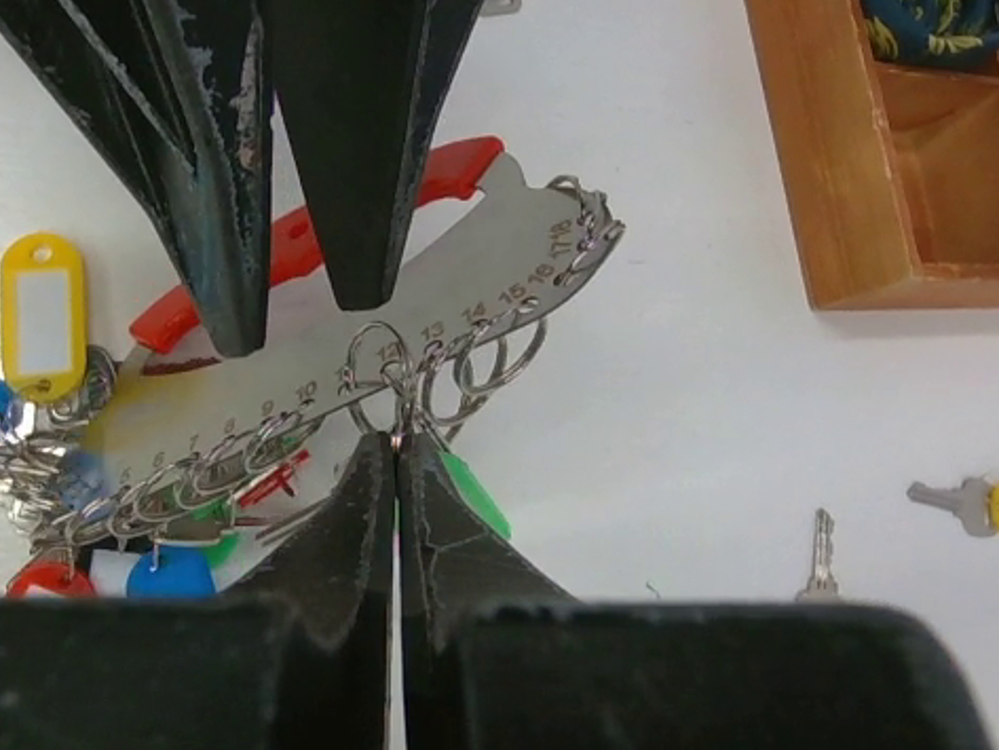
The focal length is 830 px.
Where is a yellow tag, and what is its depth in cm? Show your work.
Pixel: (41, 267)
Endpoints: (43, 233), (43, 402)
Apparent span = 402 - 233 = 169 px
Real span: about 4.7 cm
Depth = focal length * real span / apparent span = 830 * 4.7 / 169 = 23.1 cm
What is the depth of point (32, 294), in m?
0.22
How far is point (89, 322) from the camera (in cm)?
23.6
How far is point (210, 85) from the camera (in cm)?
10.2
